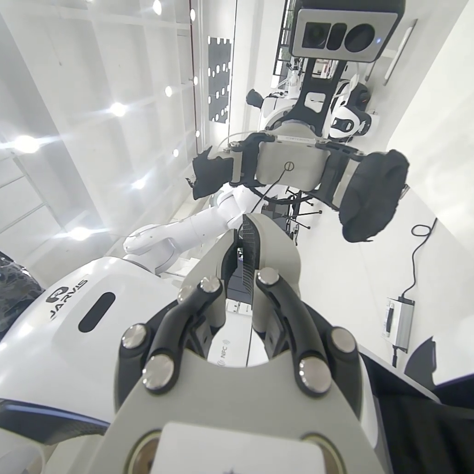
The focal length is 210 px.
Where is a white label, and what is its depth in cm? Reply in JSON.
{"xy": [193, 454], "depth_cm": 4.7}
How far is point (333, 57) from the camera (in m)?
0.156
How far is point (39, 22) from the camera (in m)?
3.178
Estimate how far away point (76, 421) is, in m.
0.297
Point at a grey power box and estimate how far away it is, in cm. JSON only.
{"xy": [399, 311], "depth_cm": 116.7}
